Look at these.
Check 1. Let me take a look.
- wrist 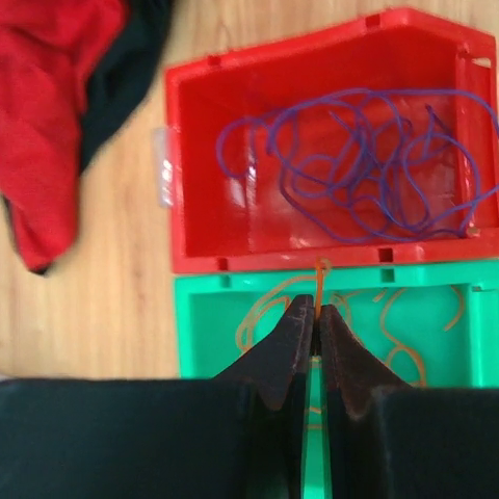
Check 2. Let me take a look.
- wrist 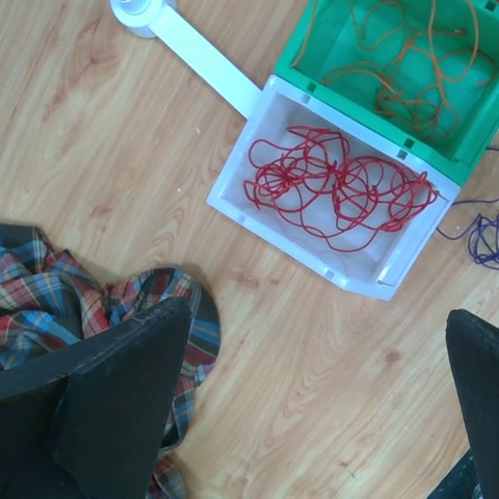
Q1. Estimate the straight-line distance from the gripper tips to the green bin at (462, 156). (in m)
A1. ~0.272 m

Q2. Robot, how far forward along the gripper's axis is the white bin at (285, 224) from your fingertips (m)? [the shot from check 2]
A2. ~0.207 m

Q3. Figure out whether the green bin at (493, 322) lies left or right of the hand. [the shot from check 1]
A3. right

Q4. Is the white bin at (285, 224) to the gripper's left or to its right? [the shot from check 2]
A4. left

